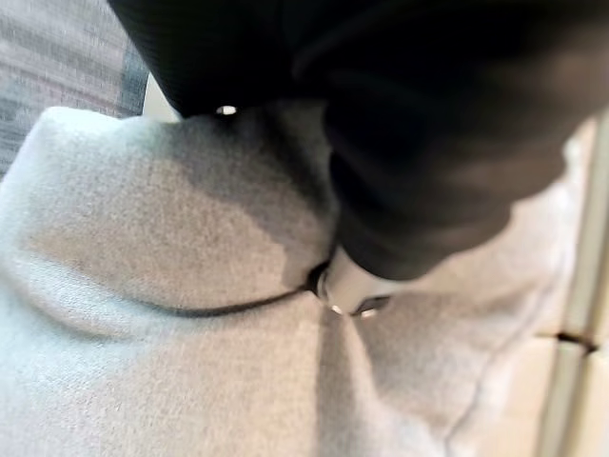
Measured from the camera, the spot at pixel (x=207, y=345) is 0.09 m away.
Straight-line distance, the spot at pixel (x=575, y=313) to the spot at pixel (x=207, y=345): 0.95 m.
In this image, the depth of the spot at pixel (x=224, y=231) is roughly 0.09 m.
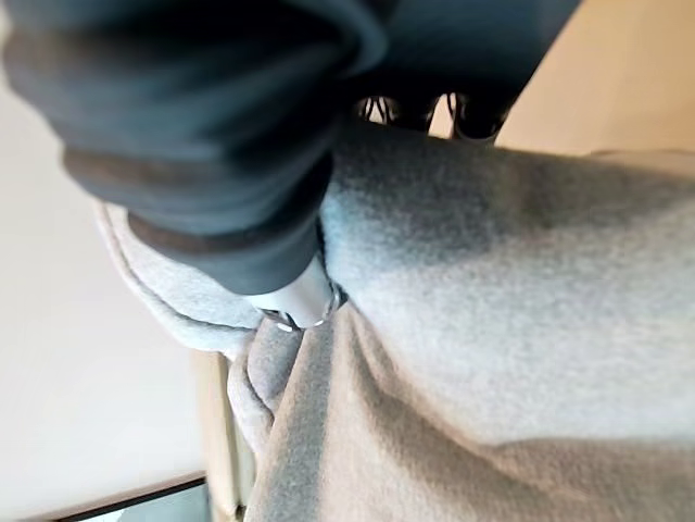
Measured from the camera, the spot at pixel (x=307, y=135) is 0.06 m away.
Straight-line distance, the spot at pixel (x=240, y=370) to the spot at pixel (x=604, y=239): 0.12 m.
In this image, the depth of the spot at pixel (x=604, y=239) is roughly 0.08 m.
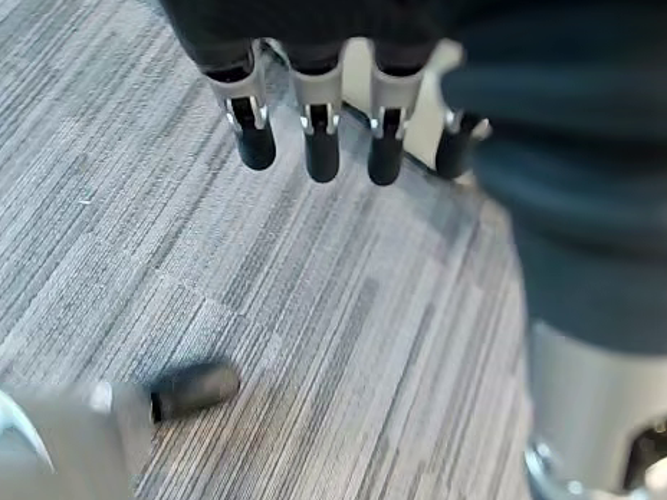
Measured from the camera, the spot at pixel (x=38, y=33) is 0.61 m away.
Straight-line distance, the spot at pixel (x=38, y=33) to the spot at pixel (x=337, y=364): 0.58 m.
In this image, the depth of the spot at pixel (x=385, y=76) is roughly 0.14 m.
